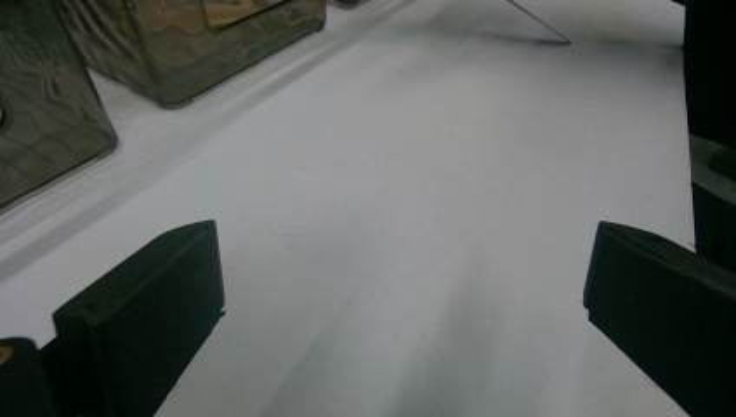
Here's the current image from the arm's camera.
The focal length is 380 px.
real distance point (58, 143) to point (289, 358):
13.4cm
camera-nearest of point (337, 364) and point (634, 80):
point (337, 364)
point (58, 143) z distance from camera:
15.8cm
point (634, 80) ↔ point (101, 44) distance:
36.7cm
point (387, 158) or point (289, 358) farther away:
point (387, 158)
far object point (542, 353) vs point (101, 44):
point (101, 44)
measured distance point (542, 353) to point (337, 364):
7.6cm
